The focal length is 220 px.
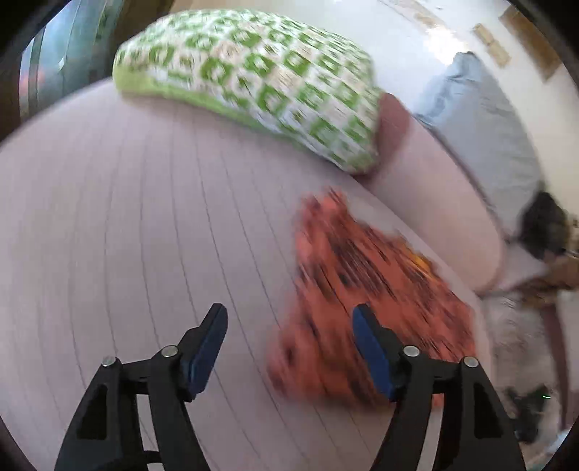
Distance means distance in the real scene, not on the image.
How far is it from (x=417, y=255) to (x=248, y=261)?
0.33 meters

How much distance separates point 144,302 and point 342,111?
0.38 metres

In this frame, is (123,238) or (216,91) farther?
(216,91)

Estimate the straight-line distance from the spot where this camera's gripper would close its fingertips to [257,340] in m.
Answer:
0.05

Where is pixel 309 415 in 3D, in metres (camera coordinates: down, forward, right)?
(0.127, 0.135, 0.014)

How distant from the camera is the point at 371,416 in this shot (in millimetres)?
155

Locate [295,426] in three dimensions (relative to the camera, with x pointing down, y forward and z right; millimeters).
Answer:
(130, 125, 3)

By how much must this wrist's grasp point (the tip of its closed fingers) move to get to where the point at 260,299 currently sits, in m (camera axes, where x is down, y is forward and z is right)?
(0.007, 0.048, -0.025)

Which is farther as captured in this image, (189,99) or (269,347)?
(189,99)

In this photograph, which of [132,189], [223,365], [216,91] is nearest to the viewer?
[223,365]

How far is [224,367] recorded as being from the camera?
0.435ft

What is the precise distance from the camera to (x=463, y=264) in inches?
22.35

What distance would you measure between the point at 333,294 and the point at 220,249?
0.364 ft

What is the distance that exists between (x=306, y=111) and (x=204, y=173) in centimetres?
20.5

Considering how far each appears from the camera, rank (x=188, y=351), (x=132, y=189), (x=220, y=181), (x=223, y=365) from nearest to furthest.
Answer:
(x=188, y=351)
(x=223, y=365)
(x=132, y=189)
(x=220, y=181)

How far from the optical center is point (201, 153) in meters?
0.24

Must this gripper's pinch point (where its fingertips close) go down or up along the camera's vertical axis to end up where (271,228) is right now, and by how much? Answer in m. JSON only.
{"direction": "up", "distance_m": 0.056}

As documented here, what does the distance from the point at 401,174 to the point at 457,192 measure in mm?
200

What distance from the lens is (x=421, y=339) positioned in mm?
241

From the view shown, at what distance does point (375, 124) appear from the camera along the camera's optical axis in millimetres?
343

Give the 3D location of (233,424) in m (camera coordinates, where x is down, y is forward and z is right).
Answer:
(0.116, 0.110, -0.038)

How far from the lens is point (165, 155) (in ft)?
0.68

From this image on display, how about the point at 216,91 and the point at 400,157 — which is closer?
the point at 216,91

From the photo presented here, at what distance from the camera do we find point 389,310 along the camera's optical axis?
0.778ft

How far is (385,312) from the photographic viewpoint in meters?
0.23

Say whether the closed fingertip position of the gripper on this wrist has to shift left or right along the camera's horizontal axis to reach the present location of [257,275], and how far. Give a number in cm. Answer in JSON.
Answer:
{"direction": "left", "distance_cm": 2.9}

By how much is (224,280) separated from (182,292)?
1.40 inches
